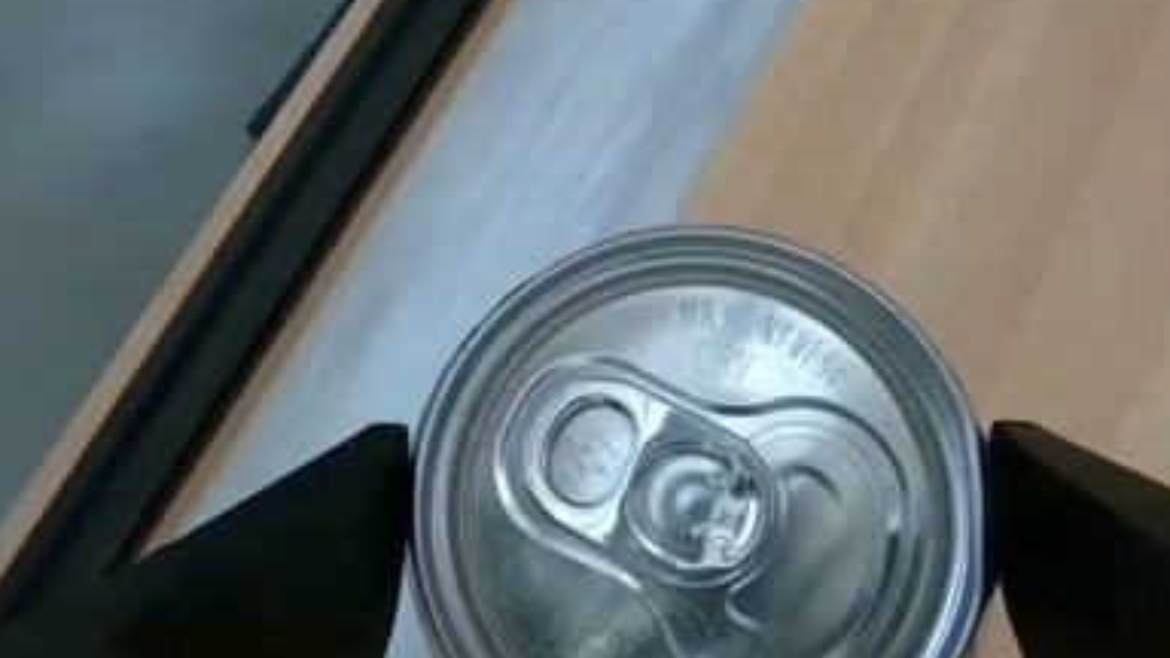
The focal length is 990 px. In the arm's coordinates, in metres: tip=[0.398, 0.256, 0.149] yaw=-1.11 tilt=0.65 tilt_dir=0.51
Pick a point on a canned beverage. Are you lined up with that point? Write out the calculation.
Canned beverage: at (705, 531)
Where the gripper would land, going straight down: (678, 465)
Error right in the image: about 0.001 m
Error up in the image: about -0.008 m
Image right, in the arm's axes = (cos(yaw), sin(yaw)) = (cos(-1.11), sin(-1.11)) = (0.445, -0.896)
Image up, in the arm's axes = (-sin(yaw), cos(yaw)) = (0.896, 0.445)
Move = error right * image right + error up * image up = 0.001 * (0.445, -0.896) + (-0.008) * (0.896, 0.445) = (-0.007, -0.004) m
New position = tip + move = (0.398, 0.256) + (-0.007, -0.004) = (0.391, 0.252) m
Distance to move = sqrt((-0.007)^2 + (-0.004)^2) = 0.008 m
Lined up (within 0.02 m)? 0.008 < 0.02, so yes
